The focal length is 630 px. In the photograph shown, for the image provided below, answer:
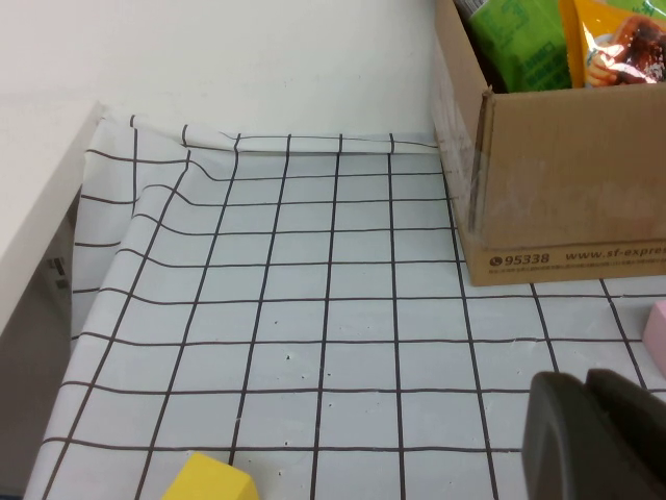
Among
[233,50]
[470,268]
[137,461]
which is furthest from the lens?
[233,50]

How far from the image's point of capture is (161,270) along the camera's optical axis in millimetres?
531

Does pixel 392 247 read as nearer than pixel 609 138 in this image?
No

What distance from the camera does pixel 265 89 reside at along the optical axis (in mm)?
657

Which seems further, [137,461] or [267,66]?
[267,66]

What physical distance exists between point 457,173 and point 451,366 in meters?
0.169

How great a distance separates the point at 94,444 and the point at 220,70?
1.292ft

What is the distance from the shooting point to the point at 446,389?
43.5 centimetres

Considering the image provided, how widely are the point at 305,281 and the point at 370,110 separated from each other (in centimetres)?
24.5

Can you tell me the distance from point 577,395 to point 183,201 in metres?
0.541

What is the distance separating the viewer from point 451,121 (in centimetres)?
53.5

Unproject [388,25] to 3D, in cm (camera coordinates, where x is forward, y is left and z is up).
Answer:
(61.6, -5.8, 23.1)

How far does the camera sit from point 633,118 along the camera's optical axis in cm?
41.3

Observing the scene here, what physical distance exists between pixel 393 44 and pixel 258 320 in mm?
320

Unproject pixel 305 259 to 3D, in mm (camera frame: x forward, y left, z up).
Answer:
(540, 20, 3)

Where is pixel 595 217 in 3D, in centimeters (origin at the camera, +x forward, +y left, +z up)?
(46.8, -19.6, 3.4)

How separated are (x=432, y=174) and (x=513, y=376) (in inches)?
10.17

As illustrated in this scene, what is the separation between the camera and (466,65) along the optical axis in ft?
1.461

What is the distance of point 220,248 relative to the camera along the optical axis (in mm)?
552

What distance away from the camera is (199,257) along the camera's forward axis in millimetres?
543

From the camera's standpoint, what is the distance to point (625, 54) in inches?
17.89

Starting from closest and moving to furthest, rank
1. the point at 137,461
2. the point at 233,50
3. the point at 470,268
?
1. the point at 137,461
2. the point at 470,268
3. the point at 233,50
